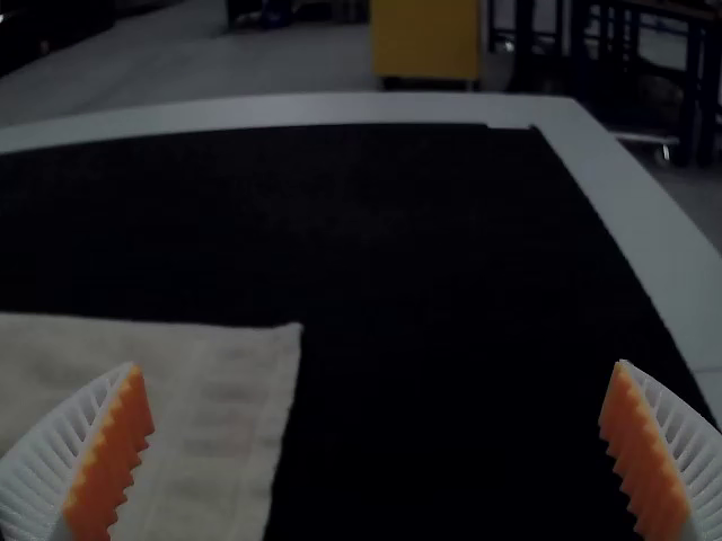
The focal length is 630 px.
Query: distance the point at (697, 194) and the point at (340, 67)
[inches] A rough figure will do. Format: JSON
Result: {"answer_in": 106}
Query: Give an estimate of the distance between the point at (461, 114) and the point at (309, 196). [inches] A rough figure will do. Format: JSON
Result: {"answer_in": 16}
Query: Which is farther from the spot the photo was taken from, the point at (8, 358) or the point at (309, 196)? Format: JSON
Result: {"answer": "point at (309, 196)"}
Query: depth of the point at (340, 67)
[inches] A rough figure will do. Format: JSON
Result: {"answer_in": 165}
